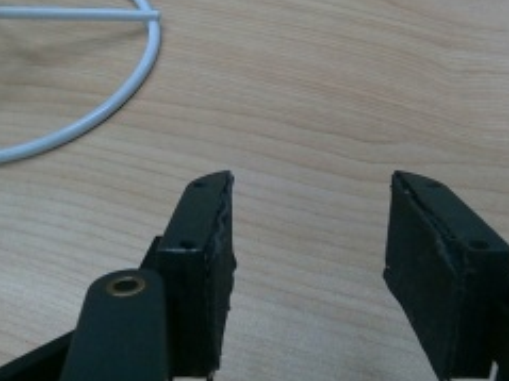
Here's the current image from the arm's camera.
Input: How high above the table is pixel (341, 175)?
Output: About 0.0 inches
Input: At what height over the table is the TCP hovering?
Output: About 1.8 inches
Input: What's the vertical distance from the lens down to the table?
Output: About 5.5 inches
